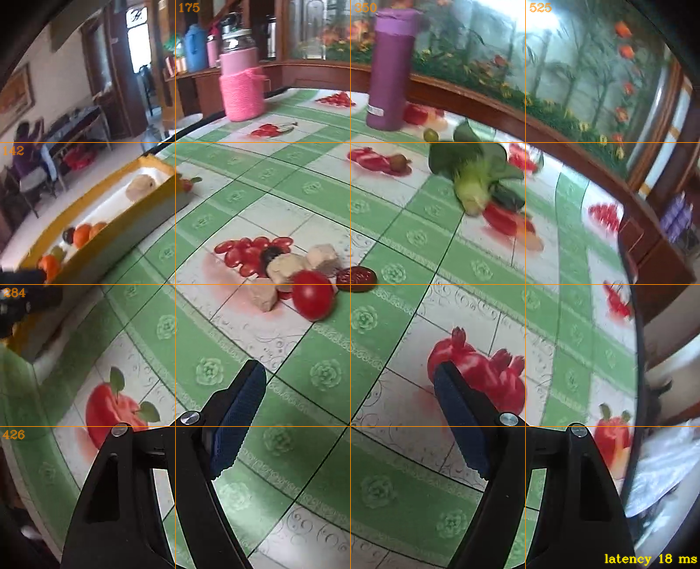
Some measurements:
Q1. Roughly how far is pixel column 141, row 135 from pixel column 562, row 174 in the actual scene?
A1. 405.1 cm

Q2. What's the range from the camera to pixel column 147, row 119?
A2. 247.1 cm

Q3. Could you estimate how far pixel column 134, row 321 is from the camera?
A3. 17.8 cm

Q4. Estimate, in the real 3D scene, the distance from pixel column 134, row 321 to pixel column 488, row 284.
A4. 31.5 cm

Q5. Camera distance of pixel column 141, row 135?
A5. 226.2 cm

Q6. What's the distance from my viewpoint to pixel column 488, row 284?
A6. 22.0 cm

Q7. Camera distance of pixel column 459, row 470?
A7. 13.6 cm

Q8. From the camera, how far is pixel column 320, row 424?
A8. 15.2 cm

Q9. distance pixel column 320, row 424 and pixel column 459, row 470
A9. 9.7 cm

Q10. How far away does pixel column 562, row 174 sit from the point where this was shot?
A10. 32.1 cm

